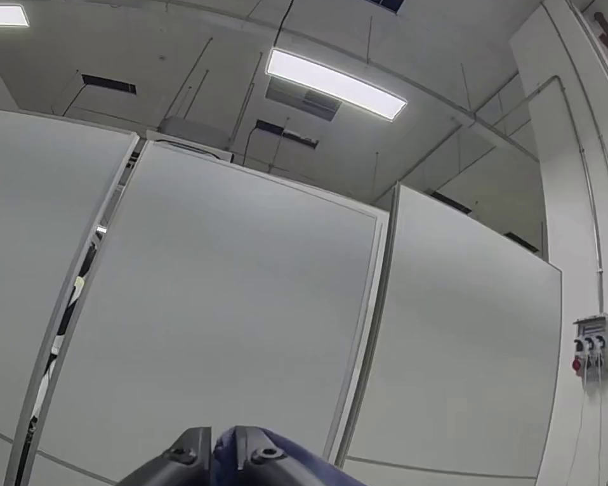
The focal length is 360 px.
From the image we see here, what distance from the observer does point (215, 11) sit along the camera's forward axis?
3.322 m

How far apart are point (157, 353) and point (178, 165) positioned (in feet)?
2.294

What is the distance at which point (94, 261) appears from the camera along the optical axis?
3.538 feet

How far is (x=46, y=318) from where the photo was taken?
95.2 centimetres

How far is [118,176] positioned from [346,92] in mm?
2342

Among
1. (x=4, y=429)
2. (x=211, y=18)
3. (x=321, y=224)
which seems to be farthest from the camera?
(x=211, y=18)

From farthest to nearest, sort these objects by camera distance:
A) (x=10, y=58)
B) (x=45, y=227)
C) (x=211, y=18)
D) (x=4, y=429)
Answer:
(x=10, y=58) > (x=211, y=18) > (x=45, y=227) > (x=4, y=429)

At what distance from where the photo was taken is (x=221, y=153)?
4.122 metres

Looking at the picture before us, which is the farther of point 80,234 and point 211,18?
point 211,18

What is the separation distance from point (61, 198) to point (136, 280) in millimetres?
431

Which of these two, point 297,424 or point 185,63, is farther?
point 185,63

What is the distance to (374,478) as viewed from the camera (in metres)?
1.114

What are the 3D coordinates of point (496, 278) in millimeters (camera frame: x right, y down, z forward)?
(916, 143, 1571)

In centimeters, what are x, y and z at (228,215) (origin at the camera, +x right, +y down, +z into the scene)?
(-27.1, -10.2, 128.0)

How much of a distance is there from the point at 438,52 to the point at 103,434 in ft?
17.580

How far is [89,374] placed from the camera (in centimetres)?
95.6

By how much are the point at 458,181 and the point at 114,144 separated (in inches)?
264.36

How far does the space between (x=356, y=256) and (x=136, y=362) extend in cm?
88.2

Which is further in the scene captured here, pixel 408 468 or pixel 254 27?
pixel 254 27

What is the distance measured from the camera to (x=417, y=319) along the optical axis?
1.362 m

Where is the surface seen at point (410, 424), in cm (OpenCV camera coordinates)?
(43.1, 66.2, 122.1)

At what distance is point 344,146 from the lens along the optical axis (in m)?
6.899

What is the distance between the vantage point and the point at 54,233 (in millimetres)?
1047
